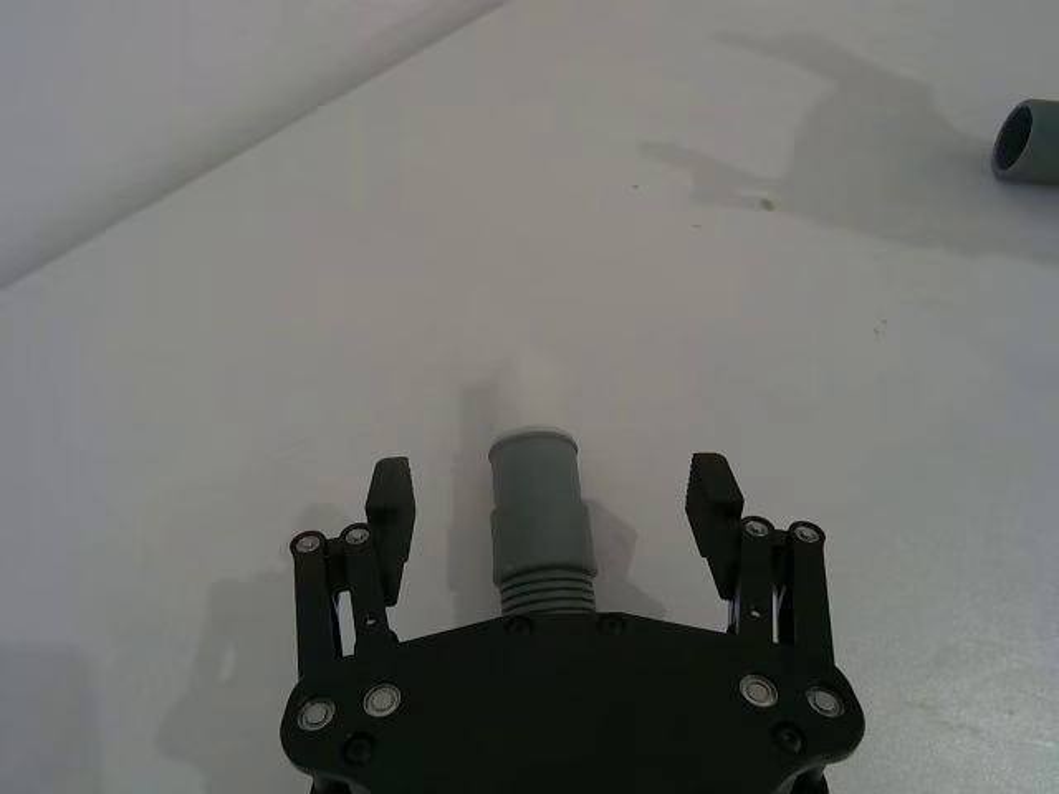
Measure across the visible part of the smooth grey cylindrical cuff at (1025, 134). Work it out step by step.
Physical size ≈ 3.2 cm
Edge pixels: (1025, 101), (1025, 182)
Size in the image = 182 - 101 = 81 px
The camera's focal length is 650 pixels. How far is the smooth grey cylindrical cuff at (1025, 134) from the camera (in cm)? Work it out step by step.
Depth = focal length * physical size / size in the image = 650 * 3.2 / 81 = 25.7 cm
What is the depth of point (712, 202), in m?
0.284
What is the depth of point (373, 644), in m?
0.115
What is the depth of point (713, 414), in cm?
22.3
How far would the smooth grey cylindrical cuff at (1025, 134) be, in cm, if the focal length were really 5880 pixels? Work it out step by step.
Depth = focal length * physical size / size in the image = 5880 * 3.2 / 81 = 232.3 cm
